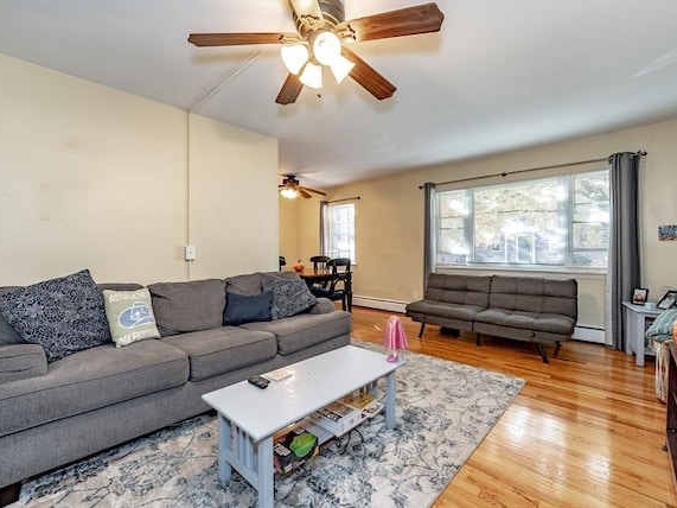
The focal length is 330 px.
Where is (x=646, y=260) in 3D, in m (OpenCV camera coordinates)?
(3.35, 0.07, 3.41)

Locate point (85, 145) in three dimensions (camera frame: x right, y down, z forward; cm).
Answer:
(-199, -86, 270)

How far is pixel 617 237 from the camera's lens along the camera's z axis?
3473 millimetres

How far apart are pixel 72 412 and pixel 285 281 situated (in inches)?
73.9

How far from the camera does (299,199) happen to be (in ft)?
24.4

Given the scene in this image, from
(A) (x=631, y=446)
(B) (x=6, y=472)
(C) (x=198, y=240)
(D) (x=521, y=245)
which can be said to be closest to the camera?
(B) (x=6, y=472)

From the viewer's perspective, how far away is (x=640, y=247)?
3414 millimetres

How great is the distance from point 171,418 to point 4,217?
1824 mm

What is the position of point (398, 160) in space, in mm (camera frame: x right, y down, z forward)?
(907, -1382, 4846)

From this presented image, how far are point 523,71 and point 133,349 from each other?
10.8ft

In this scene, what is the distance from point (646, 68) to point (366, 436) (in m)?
3.22

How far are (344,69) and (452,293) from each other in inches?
134

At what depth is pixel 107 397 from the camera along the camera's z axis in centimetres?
182

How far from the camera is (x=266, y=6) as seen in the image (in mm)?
1782

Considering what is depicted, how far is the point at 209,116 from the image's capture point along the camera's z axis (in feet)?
11.0

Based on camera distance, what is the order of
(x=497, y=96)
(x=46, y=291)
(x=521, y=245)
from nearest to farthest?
(x=46, y=291)
(x=497, y=96)
(x=521, y=245)

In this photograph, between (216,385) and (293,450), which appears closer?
(293,450)

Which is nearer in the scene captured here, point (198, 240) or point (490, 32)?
point (490, 32)

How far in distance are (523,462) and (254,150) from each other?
3.62 metres

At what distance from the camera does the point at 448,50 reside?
83.4 inches

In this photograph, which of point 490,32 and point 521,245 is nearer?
point 490,32

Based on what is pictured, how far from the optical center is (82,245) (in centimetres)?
269

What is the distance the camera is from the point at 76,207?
2.66 m
